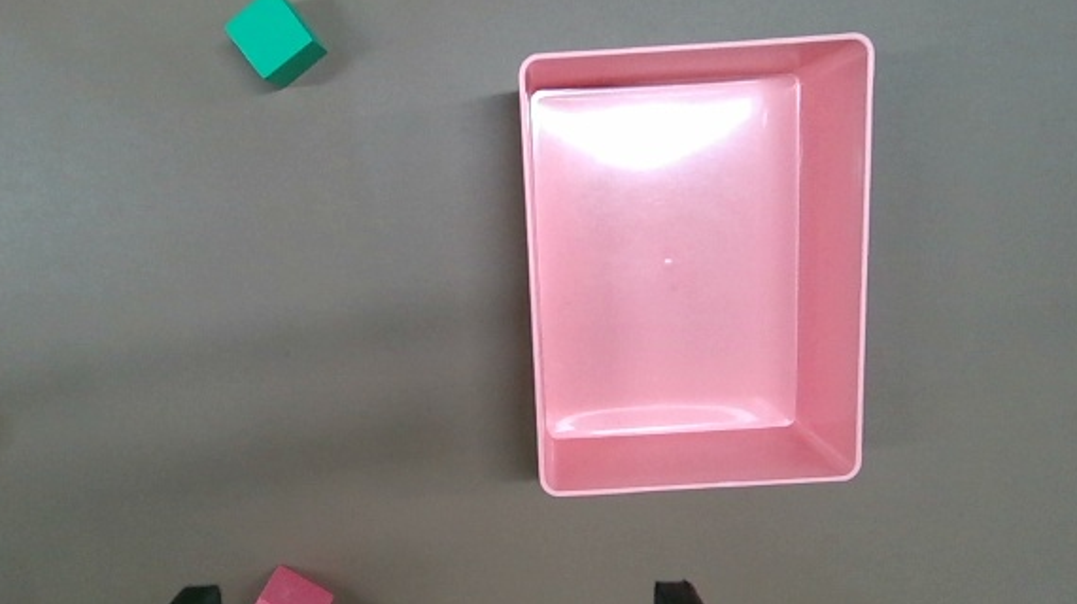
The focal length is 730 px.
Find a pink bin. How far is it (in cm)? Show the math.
Pixel: (700, 172)
Edge pixels: (531, 273), (865, 257)
Apparent span = sqrt((865 - 531)^2 + (273 - 257)^2) = 334 px
Physical span ≈ 25.4 cm
Distance from the camera = focal length * physical span / apparent span = 730 * 25.4 / 334 = 55.5 cm
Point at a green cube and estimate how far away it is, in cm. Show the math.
Pixel: (267, 31)
Edge pixels: (248, 60), (299, 19)
Apparent span = sqrt((299 - 248)^2 + (60 - 19)^2) = 65 px
Physical span ≈ 5.0 cm
Distance from the camera = focal length * physical span / apparent span = 730 * 5.0 / 65 = 56.2 cm
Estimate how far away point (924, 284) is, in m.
0.61
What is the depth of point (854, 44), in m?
0.50
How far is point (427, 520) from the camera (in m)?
0.67
